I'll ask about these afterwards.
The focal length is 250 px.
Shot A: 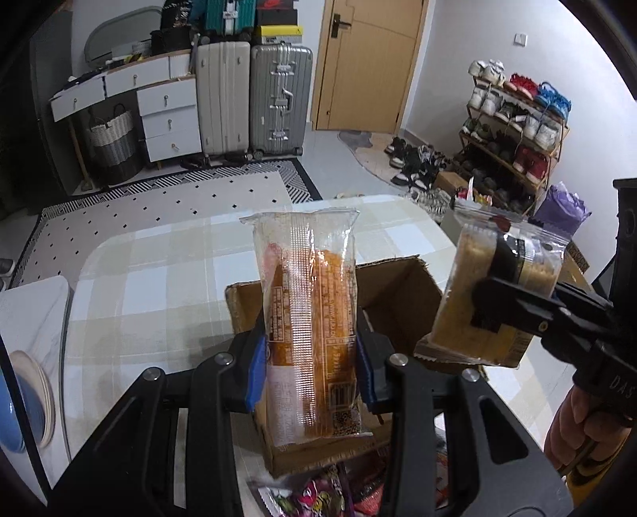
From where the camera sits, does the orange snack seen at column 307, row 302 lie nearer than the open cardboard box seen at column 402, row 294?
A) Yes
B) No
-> A
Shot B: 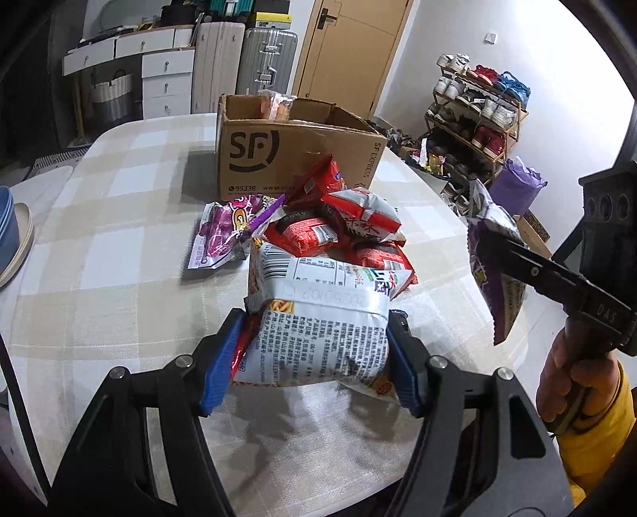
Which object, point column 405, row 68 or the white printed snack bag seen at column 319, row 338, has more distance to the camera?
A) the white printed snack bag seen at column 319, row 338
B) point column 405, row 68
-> B
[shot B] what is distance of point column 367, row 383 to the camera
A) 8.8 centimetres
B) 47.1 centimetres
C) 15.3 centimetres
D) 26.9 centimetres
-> A
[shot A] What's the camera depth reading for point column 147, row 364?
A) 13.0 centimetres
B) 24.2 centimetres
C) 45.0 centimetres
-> B
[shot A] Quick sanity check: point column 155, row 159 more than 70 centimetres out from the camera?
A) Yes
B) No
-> A
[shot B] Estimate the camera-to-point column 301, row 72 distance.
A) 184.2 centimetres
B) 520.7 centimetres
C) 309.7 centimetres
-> A
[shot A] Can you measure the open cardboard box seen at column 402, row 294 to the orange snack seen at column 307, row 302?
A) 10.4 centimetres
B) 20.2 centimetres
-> B
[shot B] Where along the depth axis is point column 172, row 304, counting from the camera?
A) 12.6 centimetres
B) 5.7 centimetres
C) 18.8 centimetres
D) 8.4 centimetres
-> C
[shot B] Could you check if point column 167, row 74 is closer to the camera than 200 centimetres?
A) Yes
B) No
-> A
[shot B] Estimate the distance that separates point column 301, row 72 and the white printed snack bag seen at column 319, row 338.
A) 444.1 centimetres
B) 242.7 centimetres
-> B
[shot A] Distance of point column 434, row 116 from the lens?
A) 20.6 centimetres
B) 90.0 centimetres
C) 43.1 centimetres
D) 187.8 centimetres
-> D
